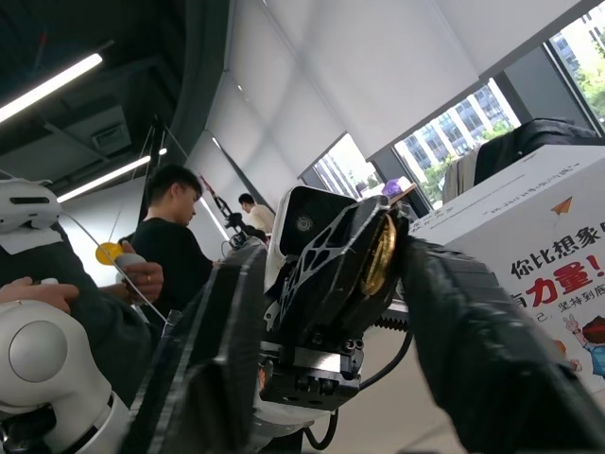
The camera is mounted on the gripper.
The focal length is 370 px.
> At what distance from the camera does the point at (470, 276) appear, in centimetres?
~7.4 cm
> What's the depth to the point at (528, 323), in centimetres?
~6.4 cm
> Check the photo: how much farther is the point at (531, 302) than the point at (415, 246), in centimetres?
~15.0 cm
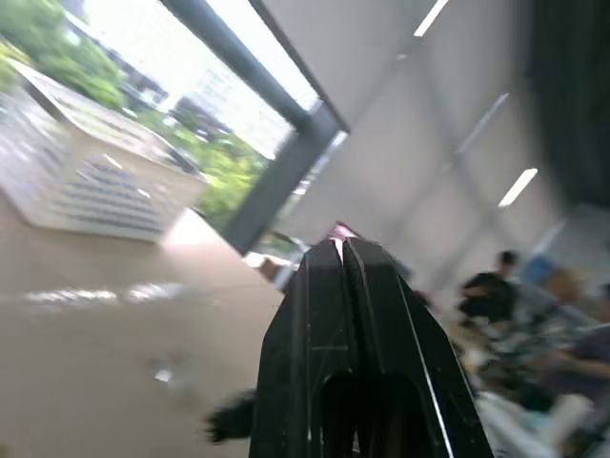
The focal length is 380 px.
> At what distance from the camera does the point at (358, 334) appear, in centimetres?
~6.4 cm
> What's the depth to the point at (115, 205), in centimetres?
~51.7 cm
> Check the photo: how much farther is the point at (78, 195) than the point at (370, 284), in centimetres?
~39.4 cm
